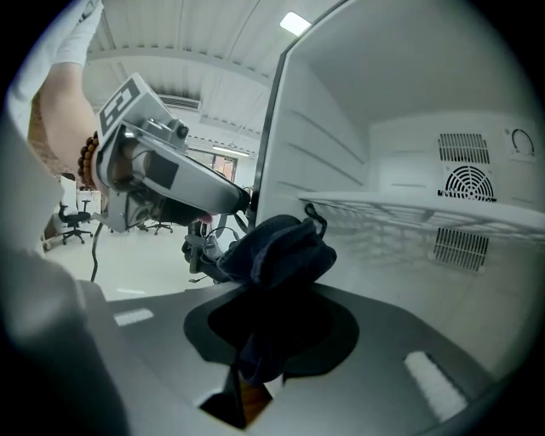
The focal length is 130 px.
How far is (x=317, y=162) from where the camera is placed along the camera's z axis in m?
0.136

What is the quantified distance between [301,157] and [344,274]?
207 millimetres

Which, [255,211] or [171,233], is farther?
[171,233]

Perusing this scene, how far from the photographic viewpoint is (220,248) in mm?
730

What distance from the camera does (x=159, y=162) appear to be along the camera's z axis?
7.0cm

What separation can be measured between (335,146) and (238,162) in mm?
4639

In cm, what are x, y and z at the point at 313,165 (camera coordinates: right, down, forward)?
(4.4, -5.5, 13.4)

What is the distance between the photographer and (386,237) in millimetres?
178

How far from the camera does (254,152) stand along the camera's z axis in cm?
429.4

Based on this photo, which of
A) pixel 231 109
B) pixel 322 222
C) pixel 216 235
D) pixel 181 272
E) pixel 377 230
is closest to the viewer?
pixel 322 222

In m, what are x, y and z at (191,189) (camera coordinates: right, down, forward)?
(-0.058, -0.018, 0.080)

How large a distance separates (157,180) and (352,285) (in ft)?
1.054

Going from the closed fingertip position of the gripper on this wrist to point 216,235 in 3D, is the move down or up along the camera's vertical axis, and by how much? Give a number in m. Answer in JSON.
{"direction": "down", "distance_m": 0.073}

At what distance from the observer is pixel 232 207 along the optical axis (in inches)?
3.62

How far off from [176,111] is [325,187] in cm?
333.7

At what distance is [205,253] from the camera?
691mm

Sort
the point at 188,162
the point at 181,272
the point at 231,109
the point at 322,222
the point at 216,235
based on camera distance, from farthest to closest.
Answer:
the point at 231,109, the point at 181,272, the point at 216,235, the point at 322,222, the point at 188,162

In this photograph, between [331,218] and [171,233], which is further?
[171,233]

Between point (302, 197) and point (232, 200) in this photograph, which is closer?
point (232, 200)

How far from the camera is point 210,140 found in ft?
12.373

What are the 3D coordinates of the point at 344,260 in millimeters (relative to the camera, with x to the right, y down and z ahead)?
(118, 76, 195)

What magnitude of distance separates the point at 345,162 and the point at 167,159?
203mm

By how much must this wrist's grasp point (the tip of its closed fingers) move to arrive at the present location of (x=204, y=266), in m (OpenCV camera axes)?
(-0.440, 0.279, 0.627)

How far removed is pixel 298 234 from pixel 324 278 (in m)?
0.120

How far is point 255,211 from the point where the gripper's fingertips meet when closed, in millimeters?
60

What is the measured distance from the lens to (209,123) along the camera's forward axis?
2636mm

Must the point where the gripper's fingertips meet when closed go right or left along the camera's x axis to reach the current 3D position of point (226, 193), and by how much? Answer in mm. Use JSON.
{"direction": "left", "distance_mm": 27}
